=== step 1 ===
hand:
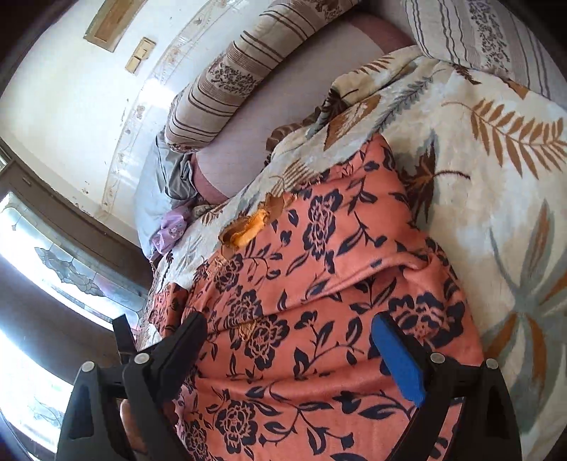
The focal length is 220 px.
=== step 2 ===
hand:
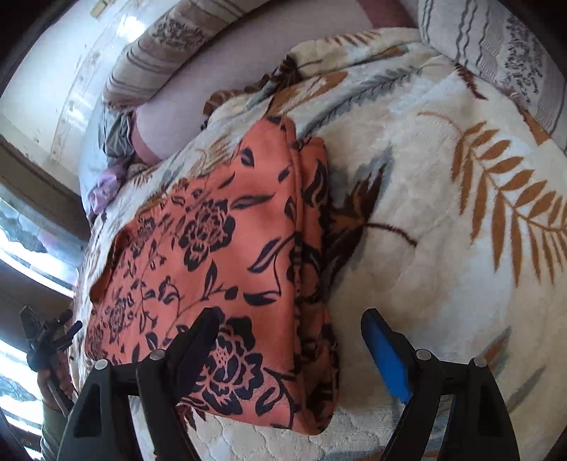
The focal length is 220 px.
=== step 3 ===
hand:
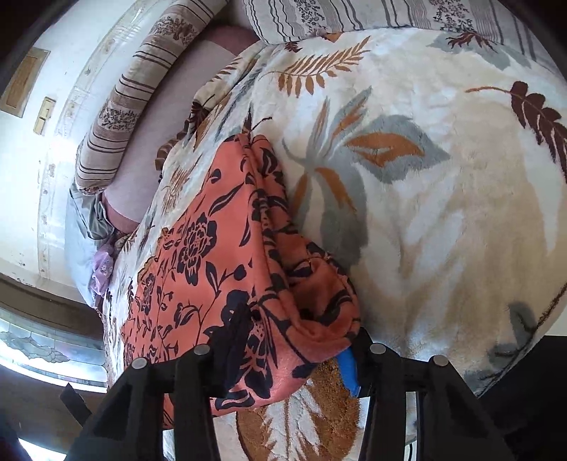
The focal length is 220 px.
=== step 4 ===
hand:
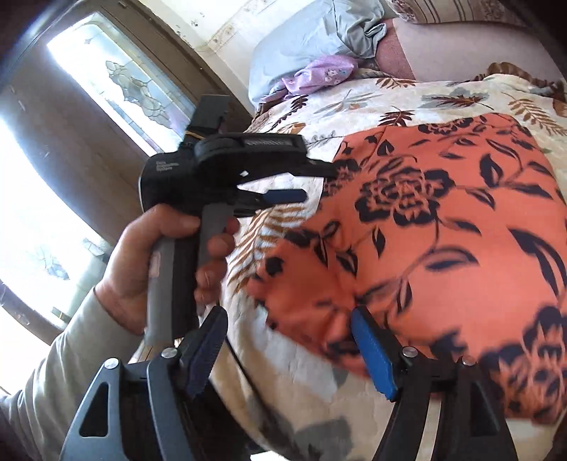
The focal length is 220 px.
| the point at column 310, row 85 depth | 19.0 inches |
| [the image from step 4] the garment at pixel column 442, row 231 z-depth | 4.2 inches |
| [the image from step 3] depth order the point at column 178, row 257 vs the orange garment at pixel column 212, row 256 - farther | The point at column 178, row 257 |
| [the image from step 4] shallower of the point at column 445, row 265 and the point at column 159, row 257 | The point at column 445, row 265 |
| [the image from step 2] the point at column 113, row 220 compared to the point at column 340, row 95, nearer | The point at column 340, row 95 |
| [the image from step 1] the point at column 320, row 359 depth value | 6.7 inches |
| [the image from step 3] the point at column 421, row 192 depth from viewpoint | 3.9 inches |
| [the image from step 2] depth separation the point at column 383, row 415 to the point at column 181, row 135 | 14.2 inches |
